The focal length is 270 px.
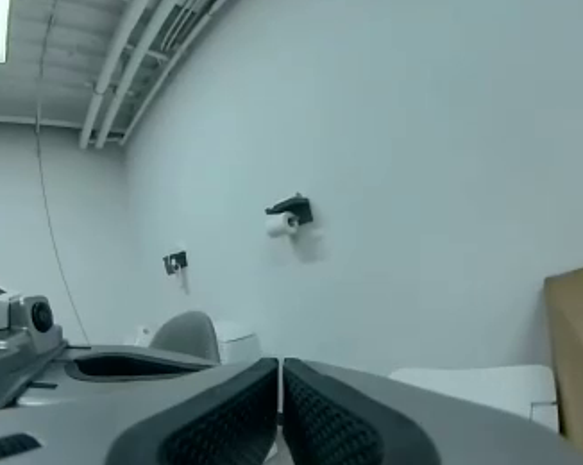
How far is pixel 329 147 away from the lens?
1011 mm

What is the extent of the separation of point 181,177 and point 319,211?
117.3 centimetres

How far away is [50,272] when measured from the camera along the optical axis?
193.4cm

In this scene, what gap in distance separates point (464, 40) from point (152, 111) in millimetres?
2345

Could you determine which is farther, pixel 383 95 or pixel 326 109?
pixel 326 109

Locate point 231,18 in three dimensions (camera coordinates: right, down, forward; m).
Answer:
(-0.354, -1.301, 1.360)

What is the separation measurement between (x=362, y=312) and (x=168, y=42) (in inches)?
84.63

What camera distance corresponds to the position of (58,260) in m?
2.002

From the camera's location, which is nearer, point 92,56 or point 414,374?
point 414,374

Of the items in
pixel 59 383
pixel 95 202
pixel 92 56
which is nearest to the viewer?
pixel 59 383

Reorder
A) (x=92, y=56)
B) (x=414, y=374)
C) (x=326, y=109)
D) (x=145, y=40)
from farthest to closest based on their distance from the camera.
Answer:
(x=92, y=56) → (x=145, y=40) → (x=326, y=109) → (x=414, y=374)

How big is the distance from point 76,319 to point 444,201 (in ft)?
9.413

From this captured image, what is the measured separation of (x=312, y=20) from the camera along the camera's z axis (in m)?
1.004

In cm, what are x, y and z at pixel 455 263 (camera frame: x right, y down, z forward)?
(49.4, 9.6, 75.0)

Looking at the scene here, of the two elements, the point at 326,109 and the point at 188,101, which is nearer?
the point at 326,109

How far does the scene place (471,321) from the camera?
0.721 metres

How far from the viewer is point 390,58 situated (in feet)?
2.677

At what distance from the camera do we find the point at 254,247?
4.350 feet

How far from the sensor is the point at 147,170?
2197mm

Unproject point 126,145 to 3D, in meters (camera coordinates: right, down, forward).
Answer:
(-1.819, -0.956, 2.605)

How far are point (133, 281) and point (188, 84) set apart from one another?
192.9 centimetres

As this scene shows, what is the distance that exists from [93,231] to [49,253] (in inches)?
18.73

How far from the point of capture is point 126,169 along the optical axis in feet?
8.622
